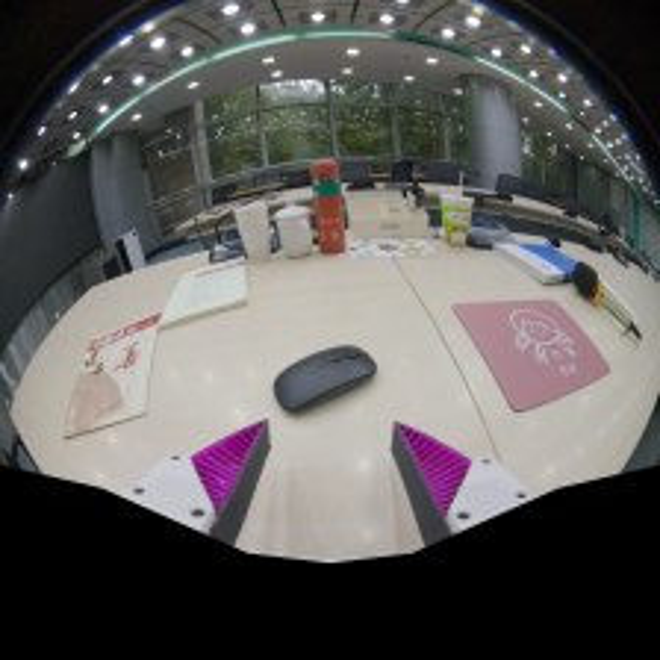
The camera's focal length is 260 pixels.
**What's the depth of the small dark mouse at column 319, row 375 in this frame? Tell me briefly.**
About 10.1 inches from the camera.

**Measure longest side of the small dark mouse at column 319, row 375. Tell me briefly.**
around 4.2 inches

